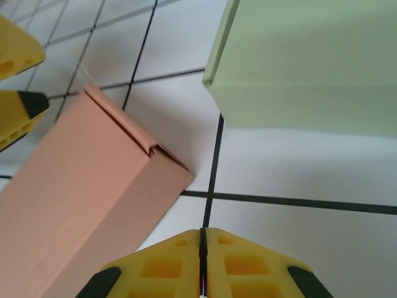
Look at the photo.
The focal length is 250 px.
<question>Find the distance between the paper box near column 81, row 187 and the camera. I need it in meters. Return JSON.</question>
<answer>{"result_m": 0.148}</answer>
<question>Length of the straight line joining pixel column 321, row 172 and the paper box near column 81, row 187? I need it in meters. Return JSON.</question>
<answer>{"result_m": 0.138}</answer>
<question>For this image, is pixel column 197, row 212 less than 0.07 m away from the camera? Return JSON.</question>
<answer>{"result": false}</answer>
